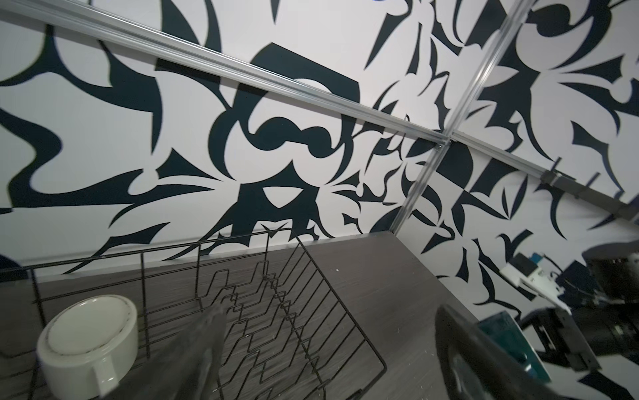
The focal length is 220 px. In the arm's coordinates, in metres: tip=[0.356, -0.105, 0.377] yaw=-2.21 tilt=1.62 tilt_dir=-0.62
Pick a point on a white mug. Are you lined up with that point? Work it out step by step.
White mug: pixel (87, 342)
Spot straight below the gripper: below the image
Offset right in the image ≈ -0.202 m
Offset up in the image ≈ 0.100 m
Image right, in the arm's axes = (cos(yaw), sin(yaw)) = (cos(-2.21), sin(-2.21)) = (-0.597, -0.803)
Image up, in the arm's axes = (-sin(yaw), cos(yaw)) = (0.803, -0.597)
Move = offset right * image right + offset up * image up = -0.202 * (-0.597, -0.803) + 0.100 * (0.803, -0.597) = (0.201, 0.103) m
Goal = tip + move = (0.356, -0.105) + (0.201, 0.103) = (0.557, -0.002) m
Distance to move = sqrt(0.201^2 + 0.103^2) = 0.226 m
Lined up (within 0.02 m)? 0.226 >= 0.02, so no
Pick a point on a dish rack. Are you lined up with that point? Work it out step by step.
Dish rack: pixel (298, 350)
Spot straight below the gripper: below the image
Offset right in the image ≈ 0.067 m
Offset up in the image ≈ 0.217 m
Image right, in the arm's axes = (cos(yaw), sin(yaw)) = (cos(-2.21), sin(-2.21)) = (-0.597, -0.803)
Image up, in the arm's axes = (-sin(yaw), cos(yaw)) = (0.803, -0.597)
Move = offset right * image right + offset up * image up = 0.067 * (-0.597, -0.803) + 0.217 * (0.803, -0.597) = (0.134, -0.183) m
Goal = tip + move = (0.356, -0.105) + (0.134, -0.183) = (0.490, -0.288) m
Distance to move = sqrt(0.134^2 + (-0.183)^2) = 0.227 m
Lined up (within 0.02 m)? 0.227 >= 0.02, so no
